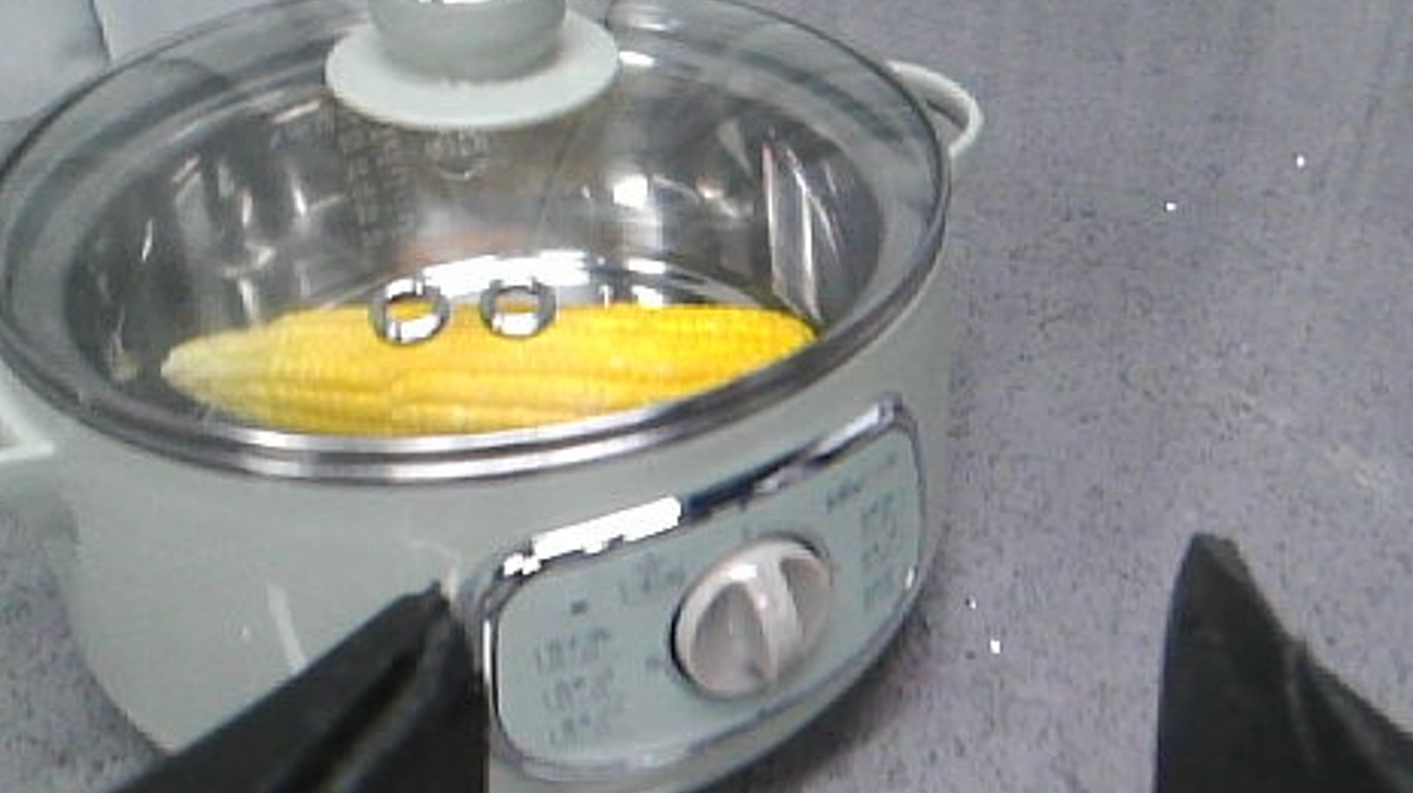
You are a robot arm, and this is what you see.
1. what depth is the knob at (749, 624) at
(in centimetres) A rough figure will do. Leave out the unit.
32
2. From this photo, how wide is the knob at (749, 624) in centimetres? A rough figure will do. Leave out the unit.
4
